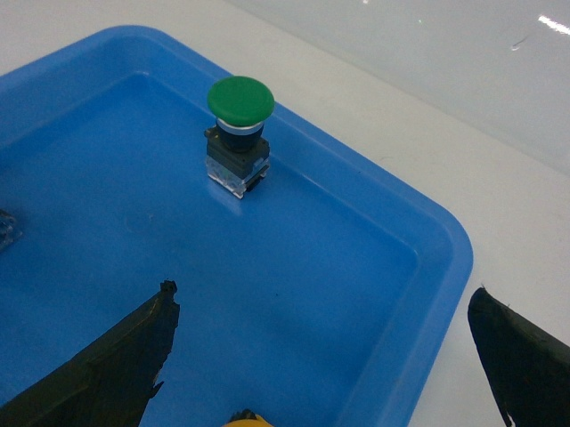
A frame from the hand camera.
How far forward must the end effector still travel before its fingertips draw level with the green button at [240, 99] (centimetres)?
13.1 cm
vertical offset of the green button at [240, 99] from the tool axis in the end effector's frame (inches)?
up 1.2 in
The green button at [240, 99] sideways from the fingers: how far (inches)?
left 1.5 in
